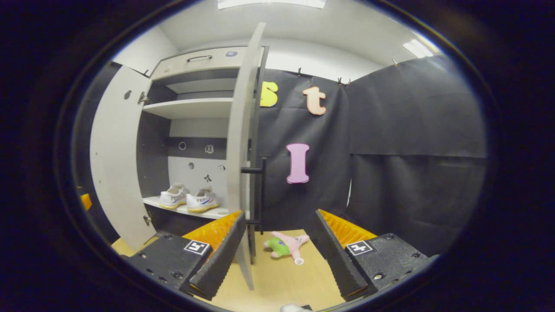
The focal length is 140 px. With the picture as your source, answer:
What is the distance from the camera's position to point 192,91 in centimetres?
56.2

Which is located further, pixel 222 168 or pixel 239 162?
pixel 222 168

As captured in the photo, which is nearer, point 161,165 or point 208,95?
point 161,165

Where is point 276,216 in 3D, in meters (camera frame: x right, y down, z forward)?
(-0.019, 0.487, 0.958)

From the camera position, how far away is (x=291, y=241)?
629 mm

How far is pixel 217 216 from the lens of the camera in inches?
15.99

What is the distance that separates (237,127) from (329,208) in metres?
1.093

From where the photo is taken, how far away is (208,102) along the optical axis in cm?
38.6

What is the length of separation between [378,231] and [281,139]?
1030 mm

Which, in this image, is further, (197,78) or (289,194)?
(289,194)

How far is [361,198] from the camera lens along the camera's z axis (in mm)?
867

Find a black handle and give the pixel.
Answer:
[260, 190]

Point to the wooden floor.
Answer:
[286, 281]

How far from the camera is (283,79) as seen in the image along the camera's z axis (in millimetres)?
923

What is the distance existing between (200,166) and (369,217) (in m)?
1.144

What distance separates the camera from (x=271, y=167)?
93.9 centimetres

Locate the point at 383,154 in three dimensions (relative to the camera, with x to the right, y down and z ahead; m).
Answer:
(0.648, -0.032, 0.678)

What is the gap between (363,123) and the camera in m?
0.828

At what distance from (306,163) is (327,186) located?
269mm
